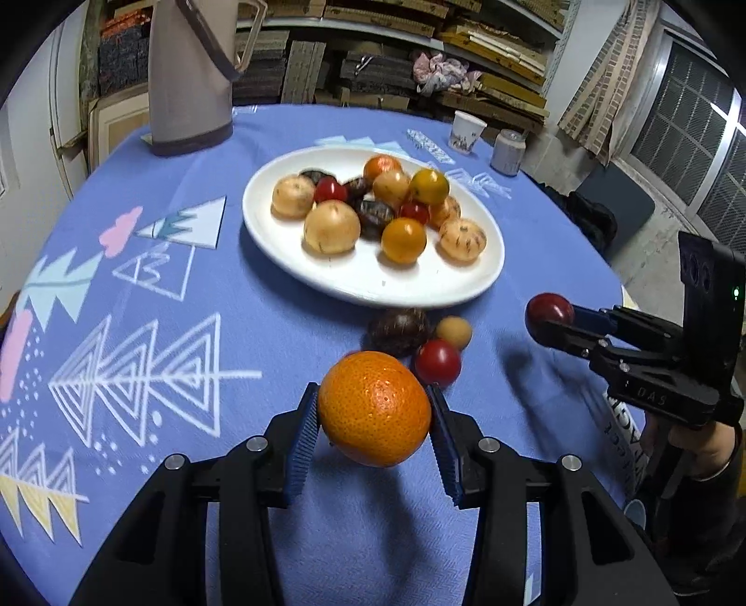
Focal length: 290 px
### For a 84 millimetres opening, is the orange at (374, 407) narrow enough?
yes

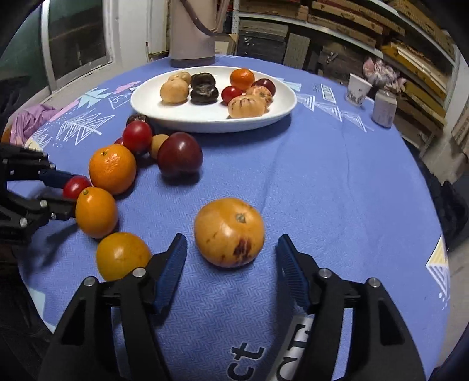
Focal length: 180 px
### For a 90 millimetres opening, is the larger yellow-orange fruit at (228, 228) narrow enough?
yes

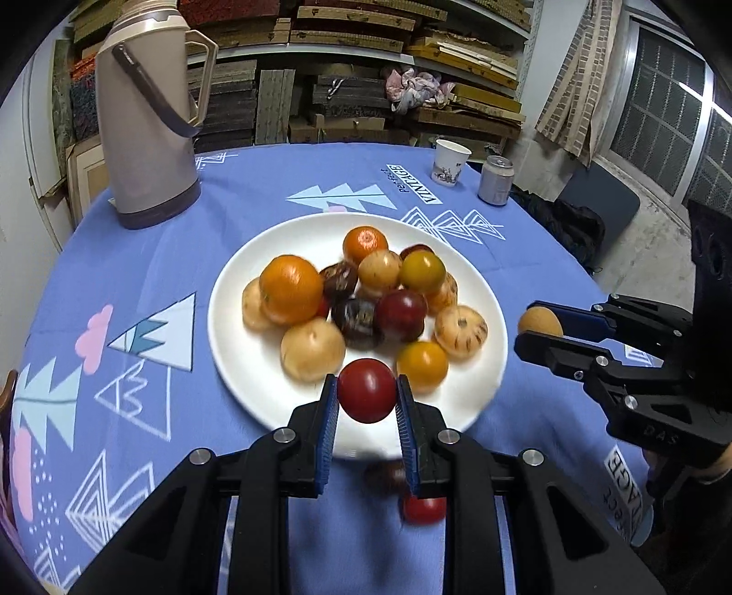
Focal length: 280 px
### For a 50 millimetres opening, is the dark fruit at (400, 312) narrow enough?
yes

